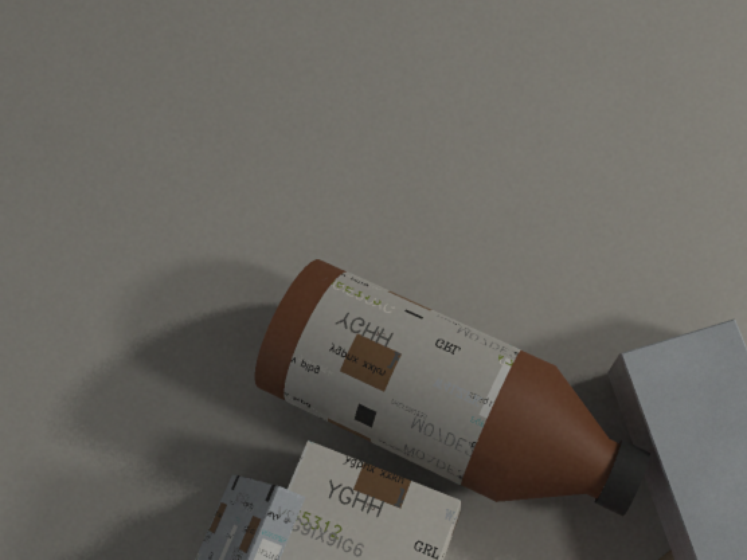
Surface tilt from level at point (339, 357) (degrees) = 17 deg
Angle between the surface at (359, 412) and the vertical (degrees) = 37 deg
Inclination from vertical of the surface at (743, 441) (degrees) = 90 deg
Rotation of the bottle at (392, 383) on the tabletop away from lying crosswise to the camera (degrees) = 26 deg
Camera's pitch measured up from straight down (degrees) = 18 deg
